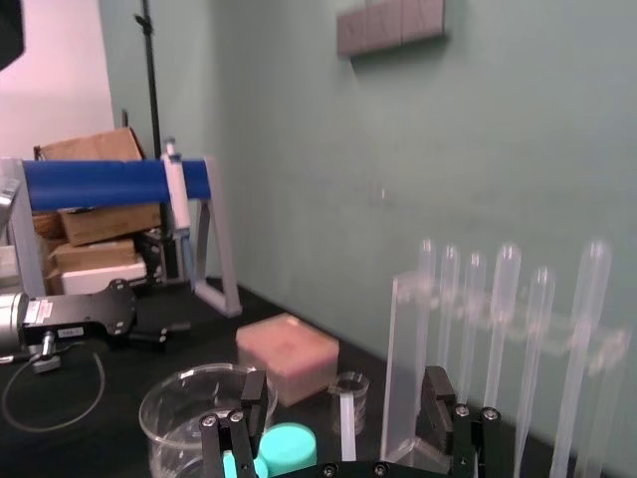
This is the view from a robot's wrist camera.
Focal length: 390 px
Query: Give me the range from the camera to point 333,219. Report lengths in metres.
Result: It's 1.000 m away.
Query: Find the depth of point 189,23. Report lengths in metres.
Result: About 1.431 m from the camera.
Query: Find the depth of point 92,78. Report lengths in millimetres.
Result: That's 2294 mm.
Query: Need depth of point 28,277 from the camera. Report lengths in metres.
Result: I'd say 0.508 m.
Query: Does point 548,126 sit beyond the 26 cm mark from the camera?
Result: Yes
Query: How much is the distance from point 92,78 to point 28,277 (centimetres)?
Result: roughly 228.1 cm
